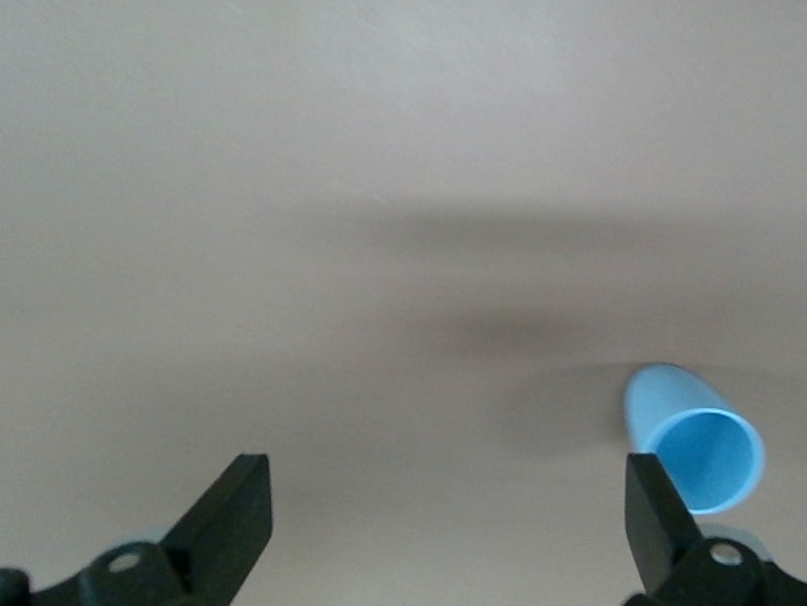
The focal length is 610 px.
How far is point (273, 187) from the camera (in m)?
0.462
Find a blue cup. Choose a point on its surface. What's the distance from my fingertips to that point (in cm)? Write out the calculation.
Where the fingertips would meet: at (449, 467), depth ≈ 16.4 cm
Blue cup: at (709, 450), depth ≈ 46.2 cm
Forward = object depth − fingertip depth = 46.2 − 16.4 = 29.8 cm
Right of the fingertips ≈ 18.1 cm
Down from the fingertips ≈ 10.1 cm
Distance = √(forward² + right² + down²) = √(29.8² + 18.1² + 10.1²) = 36.3 cm
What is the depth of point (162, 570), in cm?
10.1
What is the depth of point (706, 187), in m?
0.466
